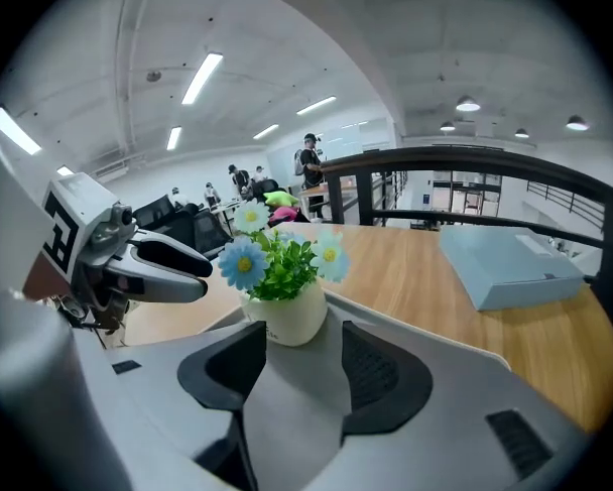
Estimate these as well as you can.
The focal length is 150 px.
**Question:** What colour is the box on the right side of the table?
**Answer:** Light blue

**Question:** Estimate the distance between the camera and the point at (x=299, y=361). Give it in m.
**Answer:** 0.18

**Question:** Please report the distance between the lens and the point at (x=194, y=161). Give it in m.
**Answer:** 4.04

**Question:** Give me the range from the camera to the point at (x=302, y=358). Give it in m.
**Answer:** 0.18

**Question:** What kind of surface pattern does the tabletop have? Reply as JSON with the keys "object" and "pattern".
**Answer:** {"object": "tabletop", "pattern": "wood grain"}

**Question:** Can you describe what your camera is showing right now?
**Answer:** A small potted plant with daisy-like flowers sits in front of my open gripper on a wooden table, with a box to the right, another gripper to the left and people in a large bright room behind.

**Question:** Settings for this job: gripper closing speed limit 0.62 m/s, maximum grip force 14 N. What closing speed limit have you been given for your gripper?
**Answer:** 0.62 m/s

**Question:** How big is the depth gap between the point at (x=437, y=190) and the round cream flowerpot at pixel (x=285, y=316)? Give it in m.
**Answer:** 4.94

